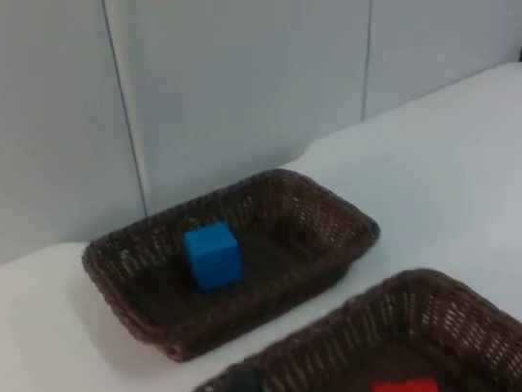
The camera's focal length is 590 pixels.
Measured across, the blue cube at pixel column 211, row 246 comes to 54mm.
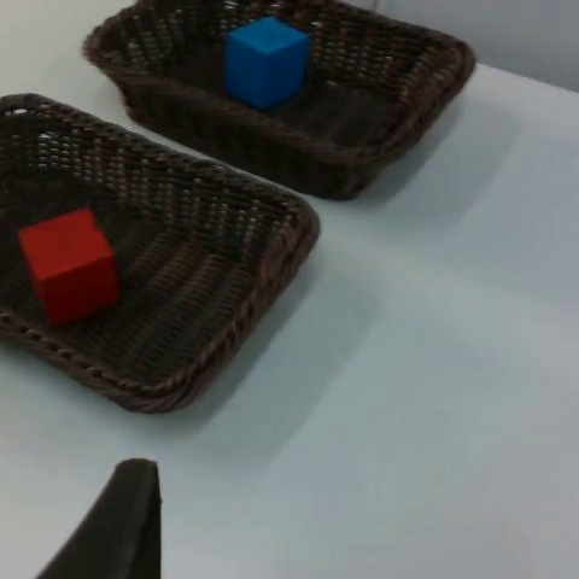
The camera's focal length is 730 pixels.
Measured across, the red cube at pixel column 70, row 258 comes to 53mm.
